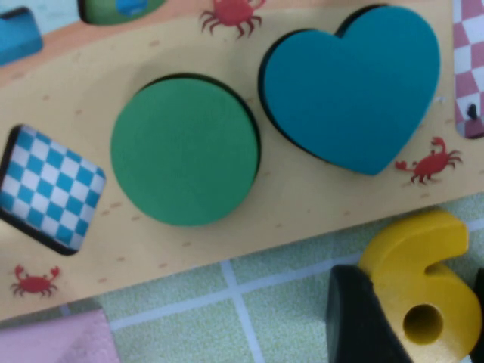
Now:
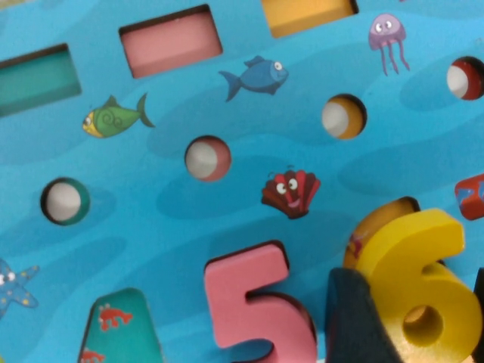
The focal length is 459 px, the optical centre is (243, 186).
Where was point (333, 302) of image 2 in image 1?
on the gripper
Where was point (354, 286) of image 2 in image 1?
on the gripper
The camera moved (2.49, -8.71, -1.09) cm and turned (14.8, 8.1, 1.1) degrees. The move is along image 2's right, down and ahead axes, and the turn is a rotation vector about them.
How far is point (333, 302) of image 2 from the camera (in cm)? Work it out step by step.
Same point in image 1: it moves with the camera, so can't triangulate
Estimated depth ≈ 9.5 cm
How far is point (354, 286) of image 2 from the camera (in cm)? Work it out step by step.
Same point in image 1: it moves with the camera, so can't triangulate
Estimated depth ≈ 10.1 cm
